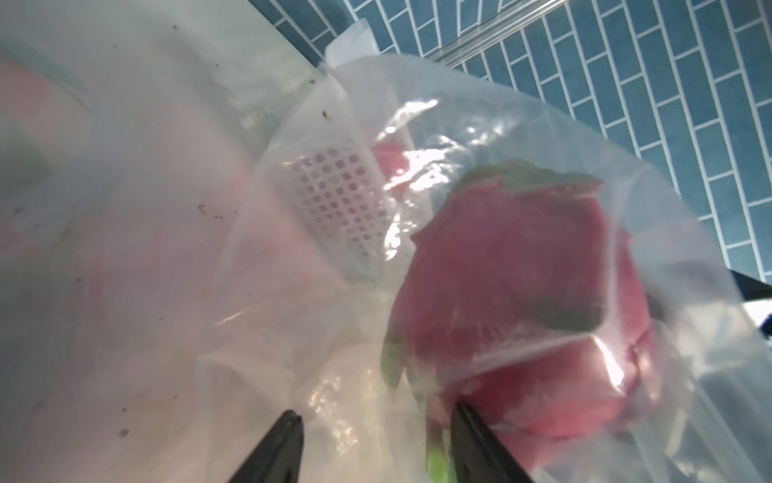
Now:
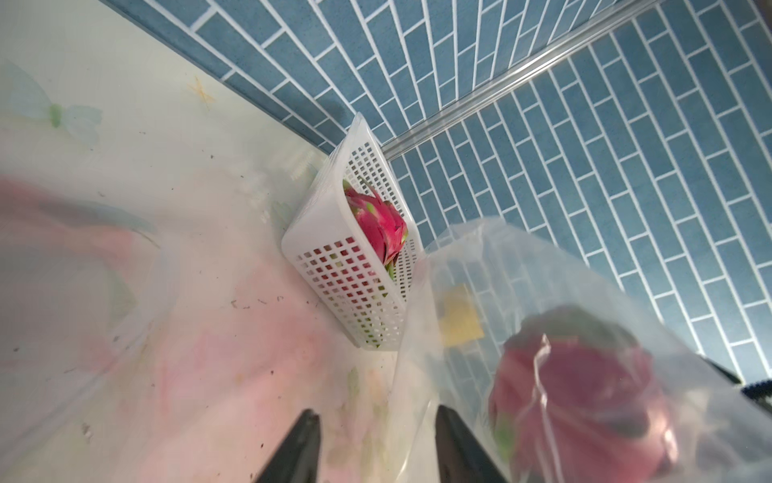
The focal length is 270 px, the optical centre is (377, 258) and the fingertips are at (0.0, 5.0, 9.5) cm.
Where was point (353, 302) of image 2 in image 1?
[349, 232]
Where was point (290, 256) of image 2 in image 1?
[277, 170]
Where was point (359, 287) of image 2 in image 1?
[356, 213]
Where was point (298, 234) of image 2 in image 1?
[286, 142]
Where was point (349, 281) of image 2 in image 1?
[346, 206]
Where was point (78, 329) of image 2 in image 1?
out of view
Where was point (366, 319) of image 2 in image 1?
[363, 253]
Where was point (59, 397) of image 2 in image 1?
out of view
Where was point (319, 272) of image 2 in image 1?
[312, 193]
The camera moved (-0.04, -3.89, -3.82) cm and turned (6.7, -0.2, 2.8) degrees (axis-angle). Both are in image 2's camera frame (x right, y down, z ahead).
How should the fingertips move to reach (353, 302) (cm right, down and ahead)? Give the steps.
Same point in image 1: (349, 232)
Lens distortion: small, but non-square pixels can throw off triangulation
Estimated depth ≈ 30.8 cm
Right of the camera ≈ -2.7 cm
Down from the camera ≈ 4.6 cm
Offset = (right, down, depth) - fingertips = (-2.7, 4.6, 30.8) - (0.0, 5.0, 9.5) = (-2.7, -0.4, 21.3) cm
Between the fingers? no
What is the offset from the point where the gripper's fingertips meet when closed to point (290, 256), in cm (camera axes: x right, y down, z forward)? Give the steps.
Same point in image 1: (277, 170)
Lens distortion: small, but non-square pixels can throw off triangulation
Estimated depth ≈ 29.2 cm
Right of the camera = (x - centre x) × depth / focal length = (290 - 377) × 29.2 / 270 = -9.4 cm
Down from the camera = (y - centre y) × depth / focal length = (256 - 258) × 29.2 / 270 = -0.2 cm
Offset = (right, down, depth) - fingertips = (-9.4, -0.2, 29.2) - (0.0, 5.0, 9.5) = (-9.4, -5.2, 19.7) cm
Between the fingers? no
